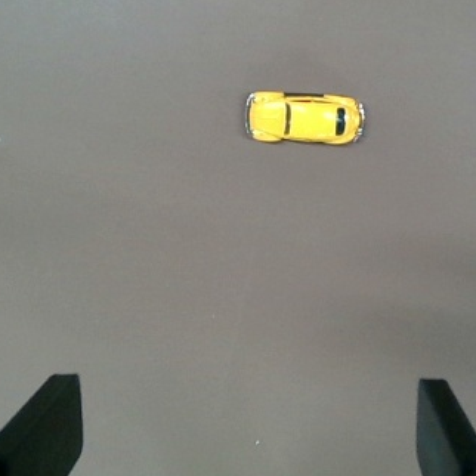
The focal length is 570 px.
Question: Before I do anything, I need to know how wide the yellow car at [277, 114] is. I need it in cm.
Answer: approximately 4.4 cm

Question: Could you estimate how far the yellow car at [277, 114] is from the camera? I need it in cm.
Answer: approximately 53.0 cm

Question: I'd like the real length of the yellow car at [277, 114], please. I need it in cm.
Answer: approximately 11.2 cm

